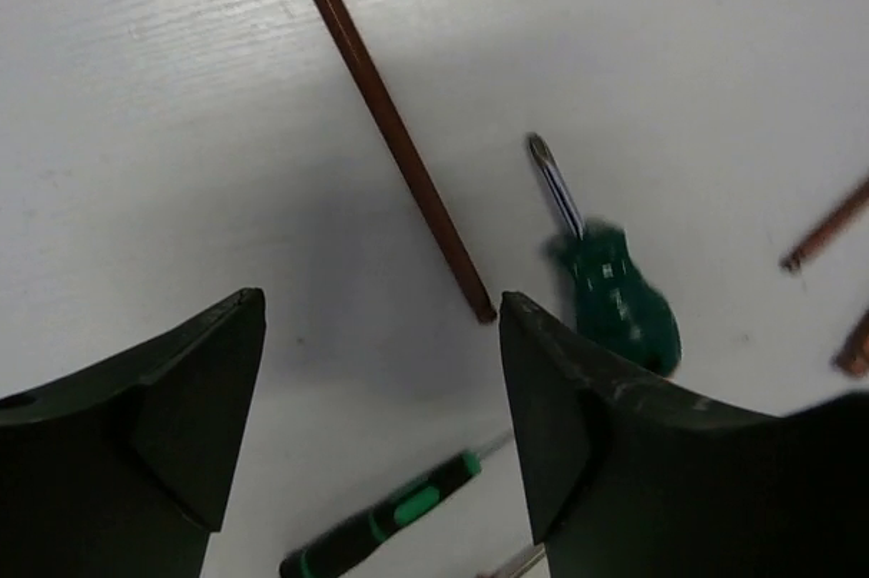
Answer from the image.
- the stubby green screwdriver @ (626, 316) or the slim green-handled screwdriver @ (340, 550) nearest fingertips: stubby green screwdriver
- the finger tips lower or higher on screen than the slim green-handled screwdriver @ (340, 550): higher
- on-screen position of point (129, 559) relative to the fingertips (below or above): below
